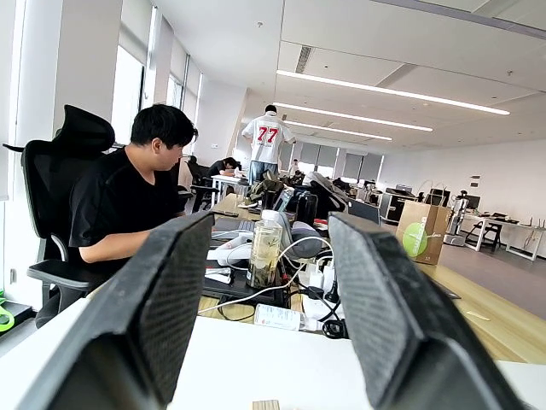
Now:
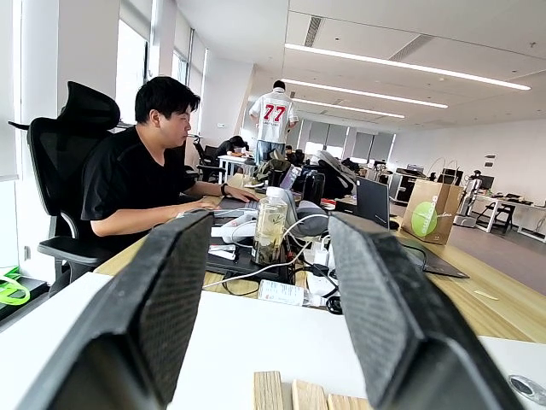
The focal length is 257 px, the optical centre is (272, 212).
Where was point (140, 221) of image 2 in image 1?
[130, 245]
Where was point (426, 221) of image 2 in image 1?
[416, 241]
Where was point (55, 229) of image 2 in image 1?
[43, 253]
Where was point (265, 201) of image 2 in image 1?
[261, 224]
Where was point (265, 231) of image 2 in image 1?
[261, 254]
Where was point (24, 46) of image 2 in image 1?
[21, 69]
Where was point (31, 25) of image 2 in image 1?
[29, 49]
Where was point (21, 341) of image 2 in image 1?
[12, 371]
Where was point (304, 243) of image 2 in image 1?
[299, 264]
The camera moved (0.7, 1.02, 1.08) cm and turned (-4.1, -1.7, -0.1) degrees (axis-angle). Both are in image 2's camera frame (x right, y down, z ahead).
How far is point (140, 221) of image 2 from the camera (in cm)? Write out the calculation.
Same point in image 1: (130, 245)
Lens distortion: small
Corrected for the turn = (130, 245) rotated by (4.1, 1.7, 0.1) degrees = (141, 226)
Parallax in y = 226 - 221 = 5 px, too small to triangulate
Estimated depth ~ 91.1 cm
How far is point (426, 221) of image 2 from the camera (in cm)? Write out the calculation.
Same point in image 1: (416, 241)
Lens distortion: small
Corrected for the turn = (416, 241) rotated by (4.1, 1.7, 0.1) degrees = (425, 223)
Parallax in y = 223 - 221 = 2 px, too small to triangulate
Estimated depth ~ 121.2 cm
